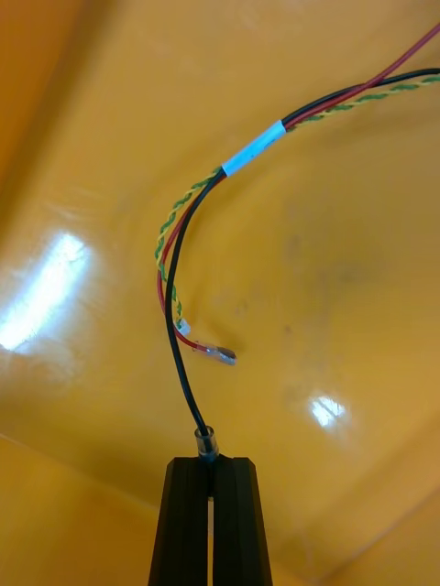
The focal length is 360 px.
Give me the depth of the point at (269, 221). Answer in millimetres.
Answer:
147 millimetres
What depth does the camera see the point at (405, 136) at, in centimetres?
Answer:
13.6 centimetres
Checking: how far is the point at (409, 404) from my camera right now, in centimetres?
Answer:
18.0 centimetres
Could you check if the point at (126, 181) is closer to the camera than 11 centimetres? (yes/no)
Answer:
No
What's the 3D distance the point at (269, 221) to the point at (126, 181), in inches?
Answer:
2.3 inches
